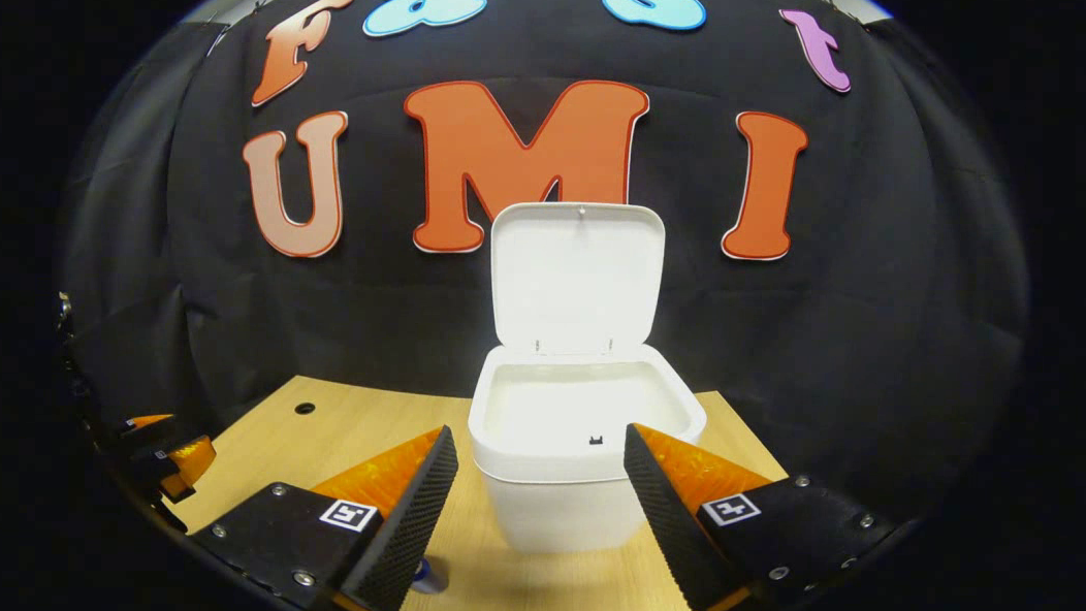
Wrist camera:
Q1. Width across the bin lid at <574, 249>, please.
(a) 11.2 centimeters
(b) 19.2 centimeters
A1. (b) 19.2 centimeters

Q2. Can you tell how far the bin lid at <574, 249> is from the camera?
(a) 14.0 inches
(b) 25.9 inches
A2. (a) 14.0 inches

